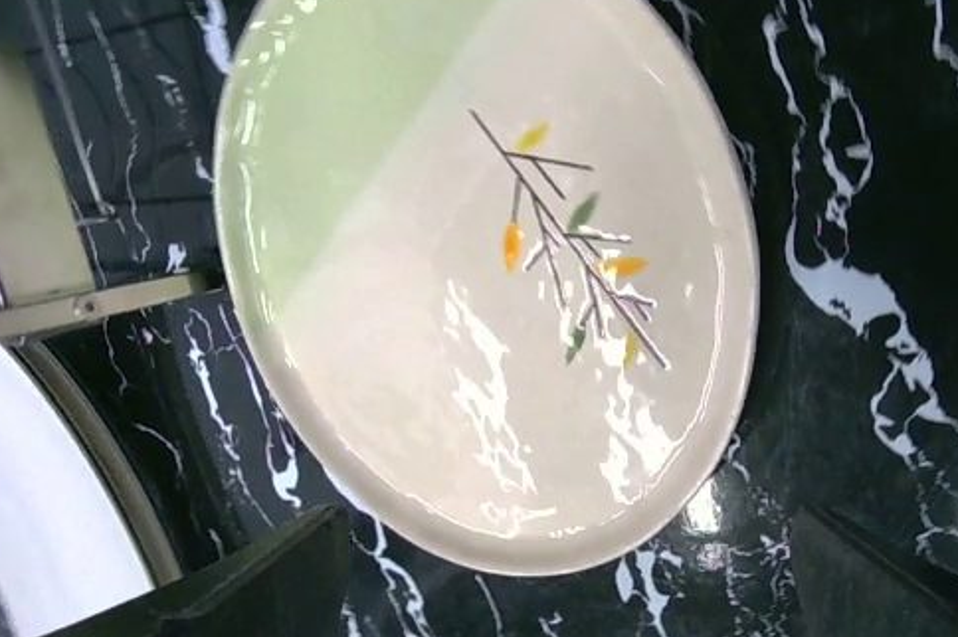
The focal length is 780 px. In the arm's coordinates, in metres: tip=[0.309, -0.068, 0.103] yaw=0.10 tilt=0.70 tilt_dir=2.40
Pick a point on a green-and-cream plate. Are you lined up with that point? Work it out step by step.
Green-and-cream plate: at (472, 238)
Going straight down, the gripper lands at: (716, 400)
Gap right in the image ~ -0.084 m
Gap up in the image ~ 0.040 m
Image right, in the arm's axes = (cos(yaw), sin(yaw)) = (cos(0.10), sin(0.10)) = (0.995, 0.100)
Image up, in the arm's axes = (-sin(yaw), cos(yaw)) = (-0.100, 0.995)
Move = gap right * image right + gap up * image up = -0.084 * (0.995, 0.100) + 0.040 * (-0.100, 0.995) = (-0.088, 0.031) m
Goal = tip + move = (0.309, -0.068) + (-0.088, 0.031) = (0.221, -0.037) m
Distance to move = sqrt((-0.088)**2 + 0.031**2) = 0.093 m
Lined up (within 0.02 m)? 0.093 >= 0.02, so no
